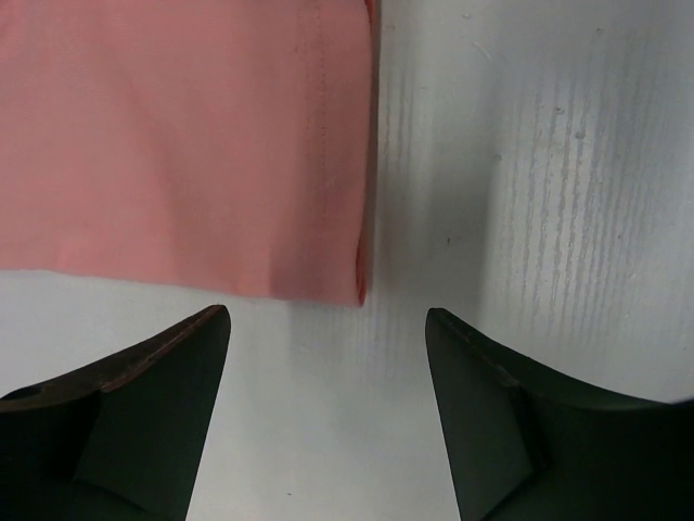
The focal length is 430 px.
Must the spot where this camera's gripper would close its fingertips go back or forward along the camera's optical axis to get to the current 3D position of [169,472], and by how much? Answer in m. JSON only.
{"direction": "back", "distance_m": 0.049}

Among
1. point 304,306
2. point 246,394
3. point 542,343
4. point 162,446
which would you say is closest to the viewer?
point 162,446

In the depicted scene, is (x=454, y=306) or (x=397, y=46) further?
(x=454, y=306)

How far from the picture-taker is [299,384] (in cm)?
20.5

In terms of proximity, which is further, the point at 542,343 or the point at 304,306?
the point at 304,306

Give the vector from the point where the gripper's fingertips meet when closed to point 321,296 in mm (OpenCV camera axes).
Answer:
(-4, -4, 34)

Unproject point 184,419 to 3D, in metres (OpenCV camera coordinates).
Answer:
(-0.041, 0.040, 0.110)

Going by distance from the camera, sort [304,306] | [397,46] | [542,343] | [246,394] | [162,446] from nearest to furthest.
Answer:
[162,446] < [397,46] < [542,343] < [304,306] < [246,394]

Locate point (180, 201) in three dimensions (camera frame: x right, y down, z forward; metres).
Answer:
(-0.072, -0.029, 0.186)

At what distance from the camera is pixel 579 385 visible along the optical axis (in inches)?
3.11

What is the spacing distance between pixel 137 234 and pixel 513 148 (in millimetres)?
167

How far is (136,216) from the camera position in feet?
0.639

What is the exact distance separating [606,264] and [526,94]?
69mm

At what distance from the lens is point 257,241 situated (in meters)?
0.183

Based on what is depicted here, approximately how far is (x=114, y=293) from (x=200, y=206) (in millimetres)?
75

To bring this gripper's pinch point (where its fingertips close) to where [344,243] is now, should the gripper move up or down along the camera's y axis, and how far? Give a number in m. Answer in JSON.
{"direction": "up", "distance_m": 0.026}

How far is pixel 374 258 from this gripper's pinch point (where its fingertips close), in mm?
39

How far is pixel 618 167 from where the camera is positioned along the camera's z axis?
145 millimetres

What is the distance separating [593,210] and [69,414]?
0.164 meters

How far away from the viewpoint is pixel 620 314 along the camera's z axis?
0.525 feet

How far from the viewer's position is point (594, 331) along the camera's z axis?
0.164 meters

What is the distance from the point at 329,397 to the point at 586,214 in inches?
5.32

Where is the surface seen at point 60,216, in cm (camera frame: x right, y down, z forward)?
(-13.8, -2.5, 20.5)

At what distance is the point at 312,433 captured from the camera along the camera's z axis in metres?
0.213

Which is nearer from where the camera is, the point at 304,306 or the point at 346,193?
the point at 346,193

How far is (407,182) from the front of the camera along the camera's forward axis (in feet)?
0.538

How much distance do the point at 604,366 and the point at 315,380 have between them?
12.4 cm
